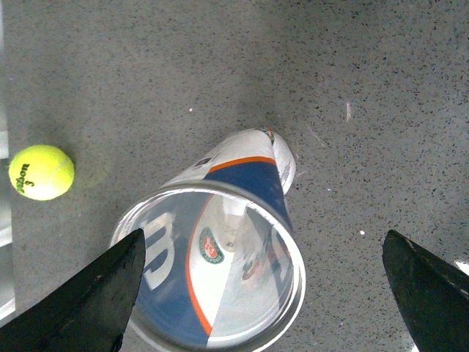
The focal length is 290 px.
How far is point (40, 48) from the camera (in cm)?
37.7
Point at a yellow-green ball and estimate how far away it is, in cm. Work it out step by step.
Pixel: (41, 172)
Opposite edges: (41, 144), (41, 199)
Apparent span = 199 − 144 = 55 px
Physical span ≈ 6.8 cm
Distance = focal length × physical span ÷ apparent span = 290 × 6.8 ÷ 55 = 35.9 cm
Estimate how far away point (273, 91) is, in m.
0.293
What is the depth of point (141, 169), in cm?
36.2
